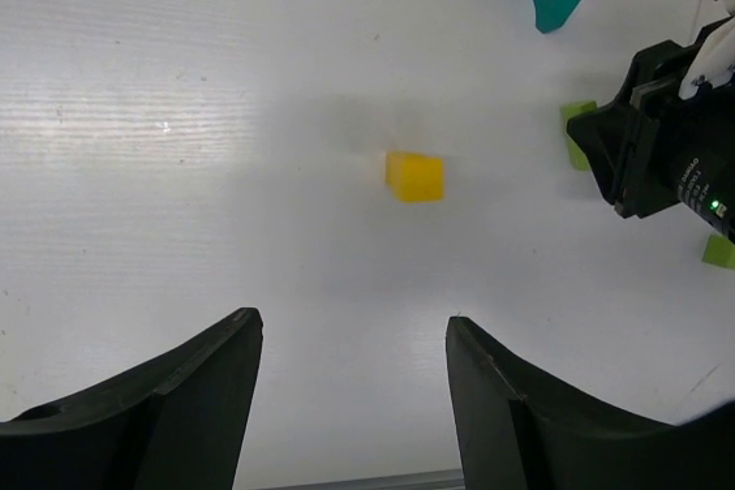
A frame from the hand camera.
### Is the lime-green cube @ (720, 253) located on the left relative to the gripper in this image? Format: JSON
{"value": false}

### Figure out the distance from the fingertips to the narrow yellow block @ (413, 175). Give it in cm. Roughly is fine. Format: JSON
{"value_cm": 17}

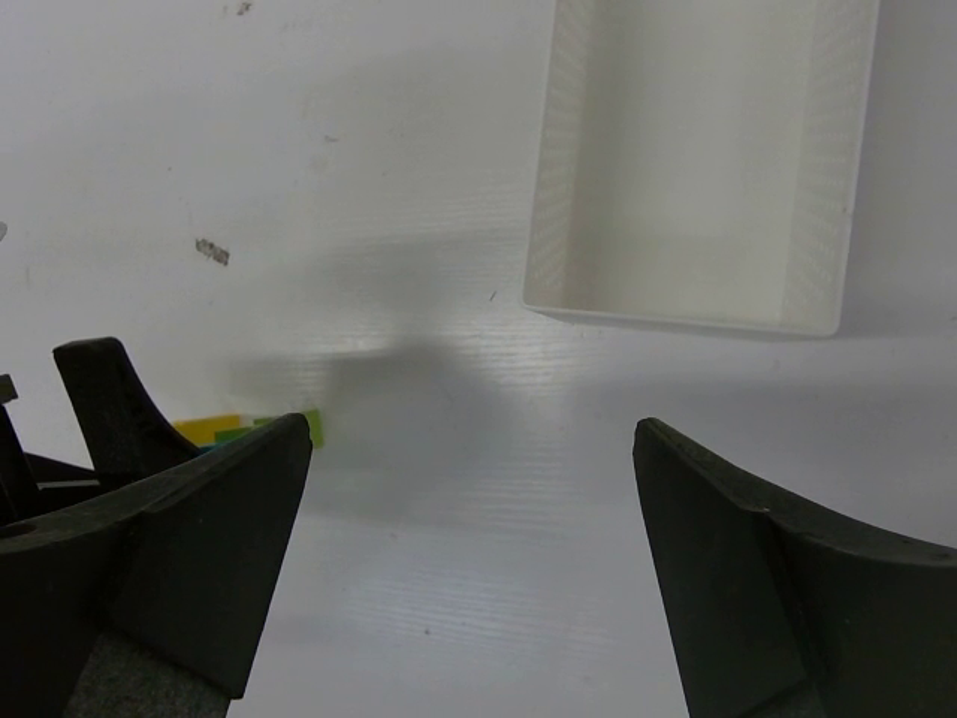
### Is the white tray @ (703, 130) located on the left relative to the gripper in this image? Format: JSON
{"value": false}

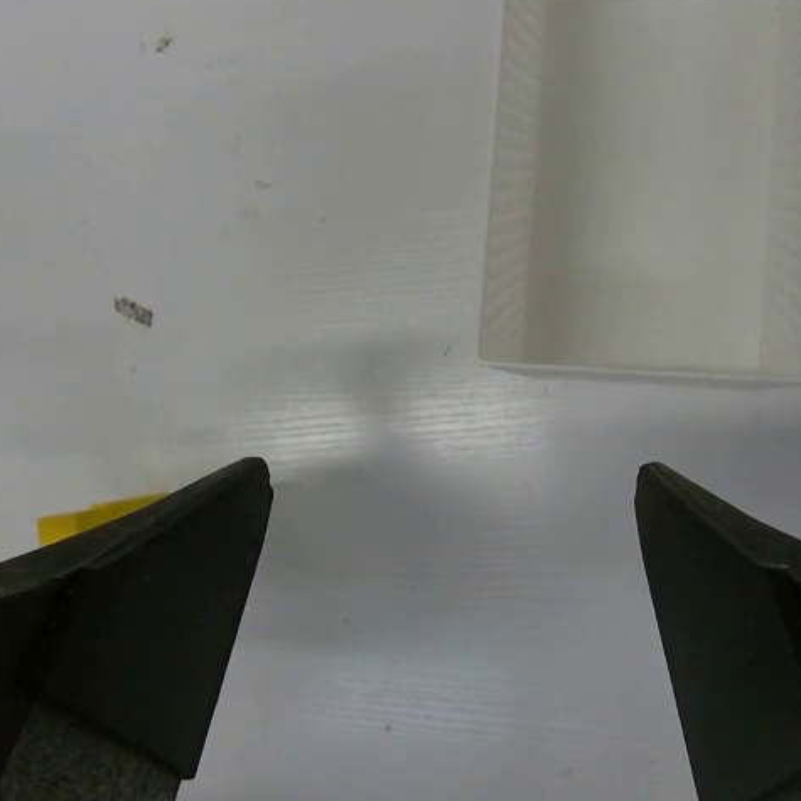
### Is the white tray @ (660, 144) located on the left relative to the gripper in this image? Format: JSON
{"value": false}

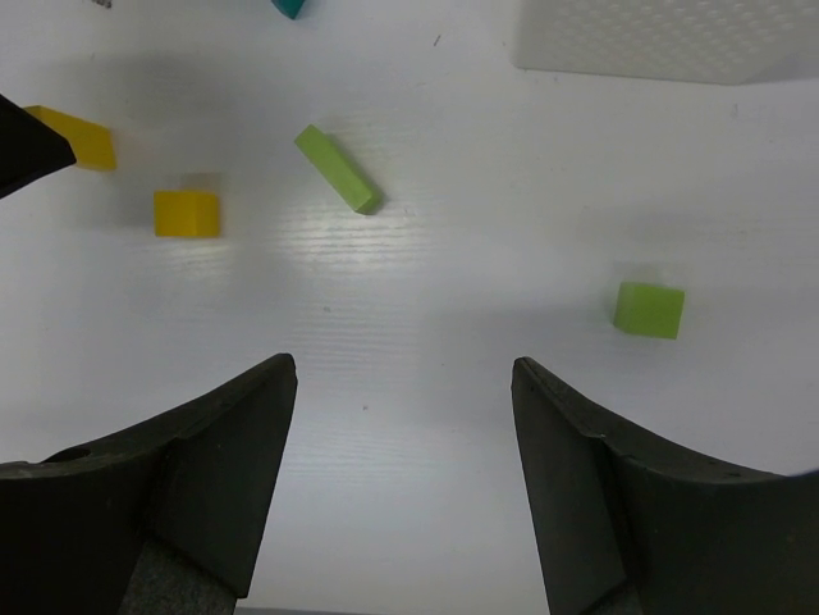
### Is the lime-green bar @ (316, 146) located on the left relative to the gripper in this image? Format: JSON
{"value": true}

